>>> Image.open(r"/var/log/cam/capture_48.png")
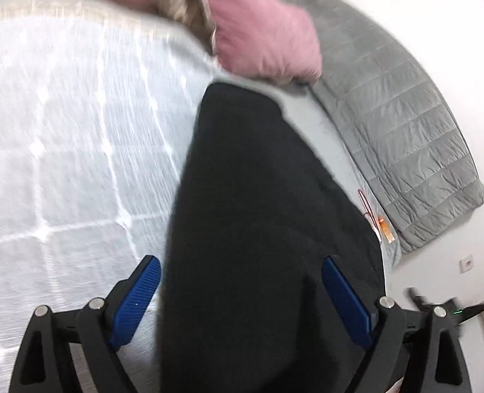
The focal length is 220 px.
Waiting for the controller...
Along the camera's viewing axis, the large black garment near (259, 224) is thirteen centimetres out.
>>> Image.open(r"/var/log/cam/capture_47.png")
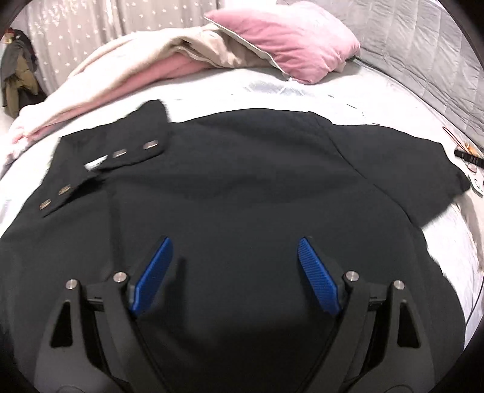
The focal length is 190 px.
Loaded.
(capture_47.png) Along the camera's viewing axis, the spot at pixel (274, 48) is thirty-seven centimetres out.
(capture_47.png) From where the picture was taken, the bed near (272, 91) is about thirty-six centimetres away.
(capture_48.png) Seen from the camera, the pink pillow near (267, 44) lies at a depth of forty-one centimetres.
